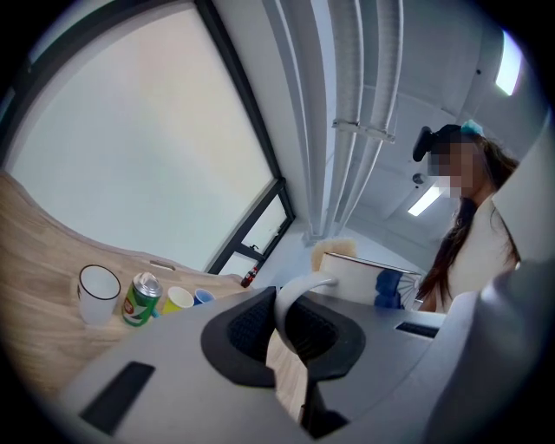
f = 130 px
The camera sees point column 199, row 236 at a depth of 92.1 cm.
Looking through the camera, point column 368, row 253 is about 248.7 cm away.
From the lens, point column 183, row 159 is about 61.3 cm away.
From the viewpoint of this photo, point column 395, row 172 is 172.3 cm away.
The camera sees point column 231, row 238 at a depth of 109.5 cm.
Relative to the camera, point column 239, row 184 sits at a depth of 104.0 cm.
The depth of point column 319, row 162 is 114.3 cm.
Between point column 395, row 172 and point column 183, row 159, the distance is 286.1 cm.
